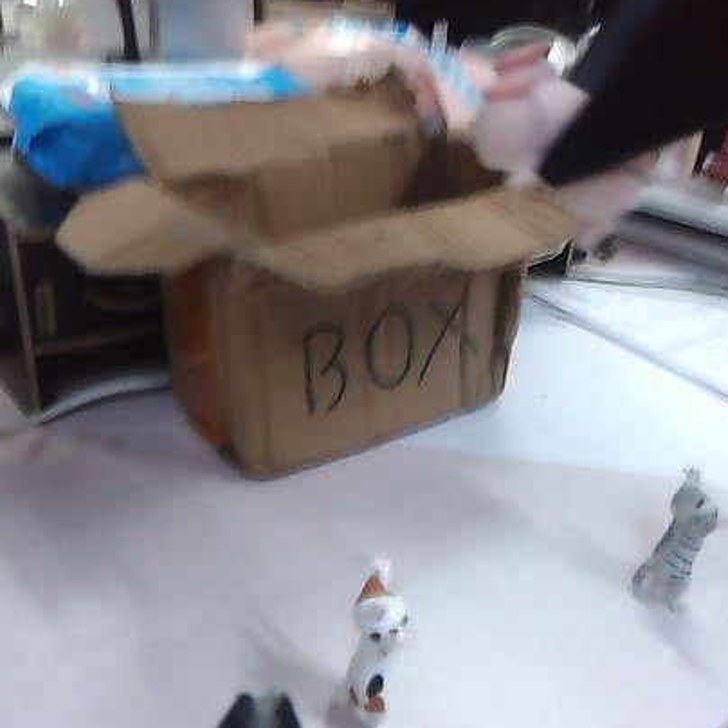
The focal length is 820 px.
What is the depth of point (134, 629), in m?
0.33
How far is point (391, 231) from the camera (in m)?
0.37
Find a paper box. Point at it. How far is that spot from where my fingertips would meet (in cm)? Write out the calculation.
Where the fingertips would meet: at (266, 722), depth ≈ 9.5 cm
Paper box: at (337, 249), depth ≈ 34.8 cm
Ahead = object depth - fingertip depth = 34.8 - 9.5 = 25.3 cm
Right of the fingertips ≈ 0.5 cm
Down from the fingertips ≈ -10.0 cm
Straight-line distance = √(ahead² + right² + down²) = √(25.3² + 0.5² + (-10.0)²) = 27.2 cm
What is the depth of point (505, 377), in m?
0.51
